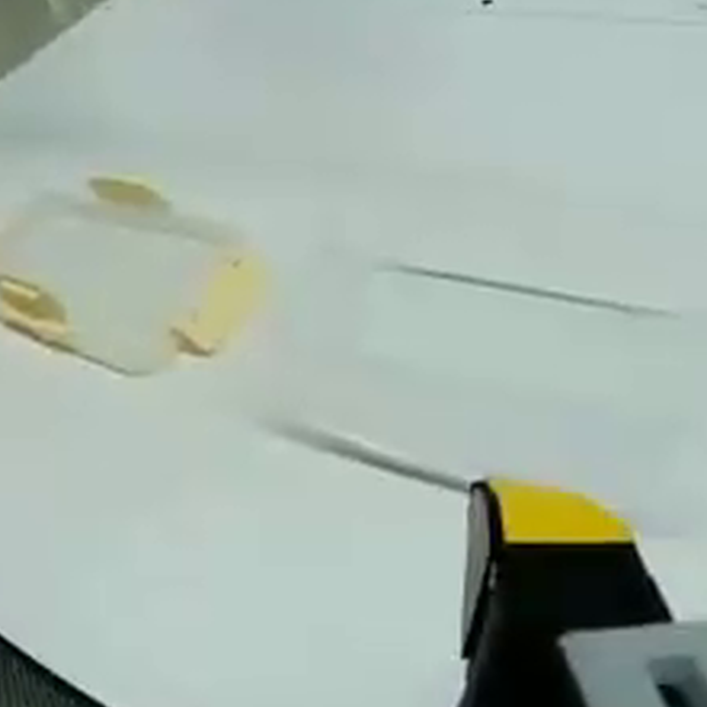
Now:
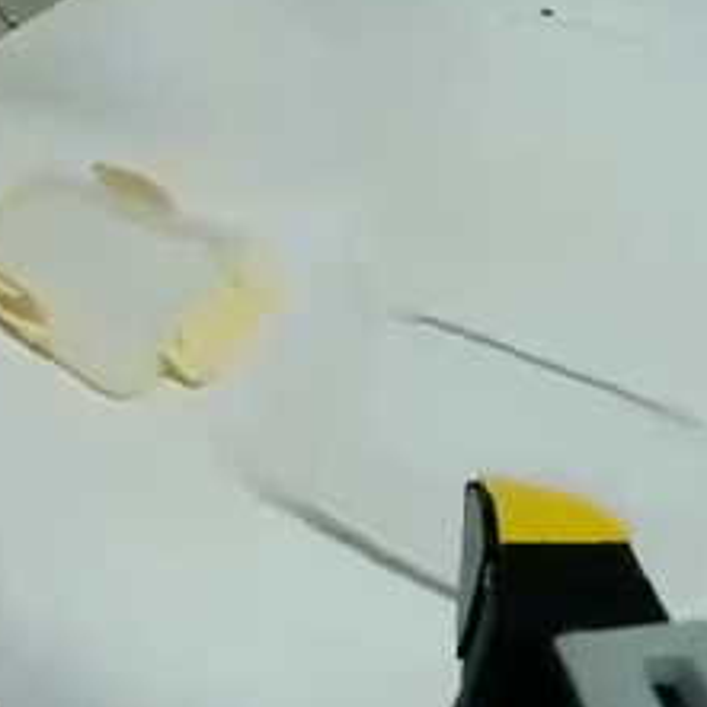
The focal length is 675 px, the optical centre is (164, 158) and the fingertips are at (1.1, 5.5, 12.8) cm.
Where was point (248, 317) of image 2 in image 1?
[250, 290]
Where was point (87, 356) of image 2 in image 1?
[106, 344]
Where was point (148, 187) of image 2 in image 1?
[143, 192]
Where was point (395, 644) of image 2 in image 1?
[413, 546]
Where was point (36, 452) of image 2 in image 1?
[67, 432]
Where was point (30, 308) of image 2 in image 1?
[50, 309]
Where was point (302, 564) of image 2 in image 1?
[320, 489]
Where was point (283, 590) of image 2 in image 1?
[311, 512]
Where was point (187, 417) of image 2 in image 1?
[204, 382]
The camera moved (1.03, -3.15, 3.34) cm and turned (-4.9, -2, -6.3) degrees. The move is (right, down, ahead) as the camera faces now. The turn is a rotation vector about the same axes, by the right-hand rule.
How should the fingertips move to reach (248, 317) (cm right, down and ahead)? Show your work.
Match in image 1: (250, 290)
Lens distortion: small
Without the rotation = (250, 290) rotated by (4.9, 2, 6.3) degrees = (261, 241)
Shift in y = 241 - 317 = -76 px
Pixels from centre = 241 - 158 = 83 px
Depth = (focal length * move down - pixels from centre * move ahead) / shift = (675 * (-3.15) - 83 * 3.34) / (-76) = (-2126.25 - 277.22) / (-76) = -2403.47 / (-76) = 31.6 cm
Right of the camera: about 4.1 cm
Down from the camera: about 7.7 cm
Offset = (right, down, depth) - fingertips = (4.1, 7.7, 31.6) - (1.1, 5.5, 12.8) = (3.0, 2.2, 18.8) cm
If I closed now, would that point be between the fingertips? no
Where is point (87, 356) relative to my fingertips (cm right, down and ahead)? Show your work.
Match in image 1: (106, 344)
Lens distortion: small
Without the rotation = (106, 344) rotated by (4.9, 2, 6.3) degrees = (114, 277)
Shift in y = 277 - 356 = -79 px
Pixels from centre = 277 - 158 = 119 px
Depth = (focal length * move down - pixels from centre * move ahead) / shift = (675 * (-3.15) - 119 * 3.34) / (-79) = (-2126.25 - 397.46) / (-79) = -2523.71 / (-79) = 31.9 cm
Right of the camera: about -3.7 cm
Down from the camera: about 9.8 cm
Offset = (right, down, depth) - fingertips = (-3.7, 9.8, 31.9) - (1.1, 5.5, 12.8) = (-4.8, 4.3, 19.1) cm
If I closed now, would that point be between the fingertips? no
